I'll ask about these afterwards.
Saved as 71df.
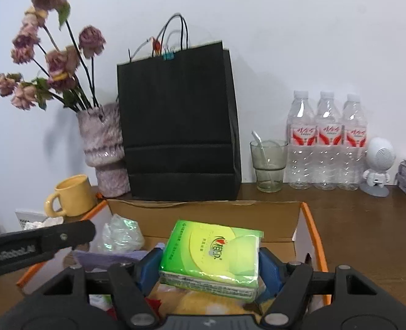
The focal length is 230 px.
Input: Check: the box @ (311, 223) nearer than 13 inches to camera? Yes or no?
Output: yes
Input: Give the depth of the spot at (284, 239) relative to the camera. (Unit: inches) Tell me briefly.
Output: I'd estimate 12.5 inches.
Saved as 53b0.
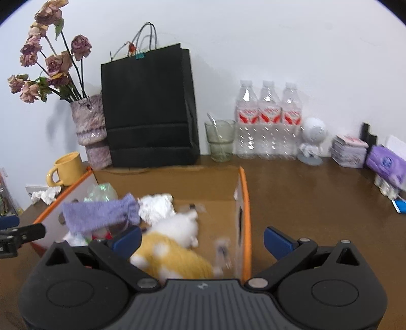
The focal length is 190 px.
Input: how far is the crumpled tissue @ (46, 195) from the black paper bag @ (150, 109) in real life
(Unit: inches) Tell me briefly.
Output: I'd say 15.5 inches.
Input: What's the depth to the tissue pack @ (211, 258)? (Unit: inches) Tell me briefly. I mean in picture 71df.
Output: Depth: 4.8 inches.
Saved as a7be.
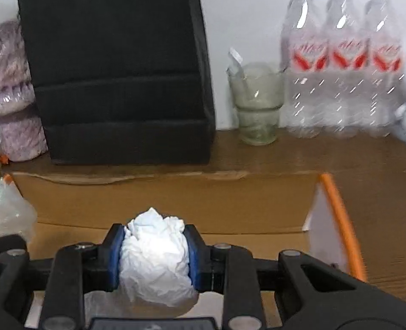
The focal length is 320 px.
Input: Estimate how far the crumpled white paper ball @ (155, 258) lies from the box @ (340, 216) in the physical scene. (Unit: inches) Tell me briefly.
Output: It's about 6.2 inches.
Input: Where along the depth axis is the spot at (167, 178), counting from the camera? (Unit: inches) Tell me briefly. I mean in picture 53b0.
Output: I'd say 14.2 inches.
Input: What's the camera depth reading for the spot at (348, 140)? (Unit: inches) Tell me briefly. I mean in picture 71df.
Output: Close to 17.0 inches.
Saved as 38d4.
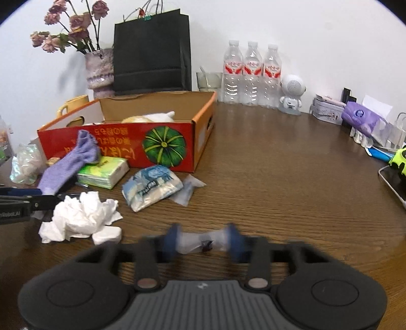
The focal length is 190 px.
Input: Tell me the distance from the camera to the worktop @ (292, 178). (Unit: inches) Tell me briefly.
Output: It's about 9.7 inches away.
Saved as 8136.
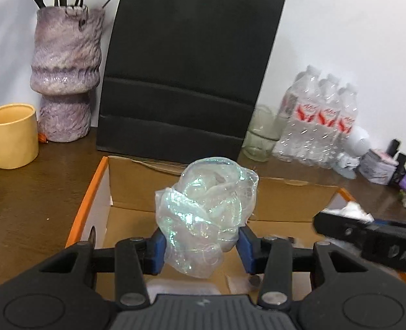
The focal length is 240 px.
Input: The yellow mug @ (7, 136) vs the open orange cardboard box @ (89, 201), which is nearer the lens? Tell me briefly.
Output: Closer: the open orange cardboard box
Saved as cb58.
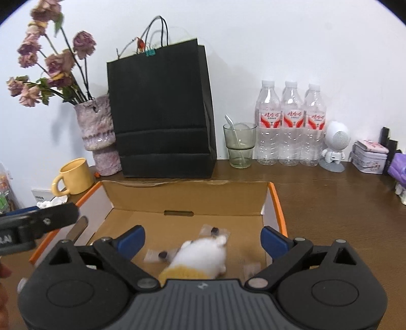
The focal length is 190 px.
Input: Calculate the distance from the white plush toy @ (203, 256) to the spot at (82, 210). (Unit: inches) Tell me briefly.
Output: It comes to 9.4 inches.
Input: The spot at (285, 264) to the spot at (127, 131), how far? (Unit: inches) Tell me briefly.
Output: Approximately 18.7 inches.
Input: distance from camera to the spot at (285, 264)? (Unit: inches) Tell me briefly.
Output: The spot at (285, 264) sits about 2.6 inches away.
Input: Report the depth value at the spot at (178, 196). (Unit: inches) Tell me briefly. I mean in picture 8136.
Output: It's about 5.1 inches away.
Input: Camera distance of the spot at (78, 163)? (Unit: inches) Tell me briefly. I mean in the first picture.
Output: The depth is 28.0 inches.
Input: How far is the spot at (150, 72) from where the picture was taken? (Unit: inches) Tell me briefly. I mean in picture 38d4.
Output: It's roughly 19.9 inches from the lens.
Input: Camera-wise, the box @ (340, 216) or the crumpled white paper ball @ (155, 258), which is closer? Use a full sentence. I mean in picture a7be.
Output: It looks like the crumpled white paper ball is nearer.
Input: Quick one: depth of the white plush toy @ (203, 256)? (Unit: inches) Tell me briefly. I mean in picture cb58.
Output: Looks like 8.2 inches.
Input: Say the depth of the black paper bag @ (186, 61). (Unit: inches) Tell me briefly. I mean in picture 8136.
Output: Estimated at 13.8 inches.
